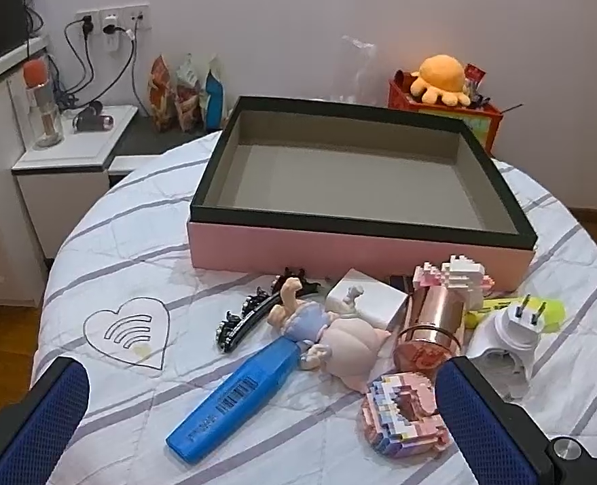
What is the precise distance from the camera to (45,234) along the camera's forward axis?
3.748 feet

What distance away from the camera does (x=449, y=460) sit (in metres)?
0.22

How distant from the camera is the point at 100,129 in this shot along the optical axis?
1.12 m

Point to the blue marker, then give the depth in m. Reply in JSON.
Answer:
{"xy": [231, 399], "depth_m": 0.233}

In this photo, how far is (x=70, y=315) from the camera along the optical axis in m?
0.28

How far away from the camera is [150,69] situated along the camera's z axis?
1223 millimetres

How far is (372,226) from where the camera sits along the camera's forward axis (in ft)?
1.01

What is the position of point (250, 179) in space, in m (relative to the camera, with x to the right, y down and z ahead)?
(-0.051, -0.067, 0.438)

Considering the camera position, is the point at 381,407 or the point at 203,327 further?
the point at 203,327

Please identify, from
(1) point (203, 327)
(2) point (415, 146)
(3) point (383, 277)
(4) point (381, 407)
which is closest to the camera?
(4) point (381, 407)

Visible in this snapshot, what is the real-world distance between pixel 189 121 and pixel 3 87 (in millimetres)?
580

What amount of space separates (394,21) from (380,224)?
113.5cm

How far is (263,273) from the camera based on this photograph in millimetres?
336

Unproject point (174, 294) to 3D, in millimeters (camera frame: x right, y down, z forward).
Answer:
(-94, 40, 308)

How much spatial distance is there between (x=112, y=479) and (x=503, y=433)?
21.5cm

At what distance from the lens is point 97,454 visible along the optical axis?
0.20 meters

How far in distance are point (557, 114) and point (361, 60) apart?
0.90 metres

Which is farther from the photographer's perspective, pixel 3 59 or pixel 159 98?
pixel 159 98
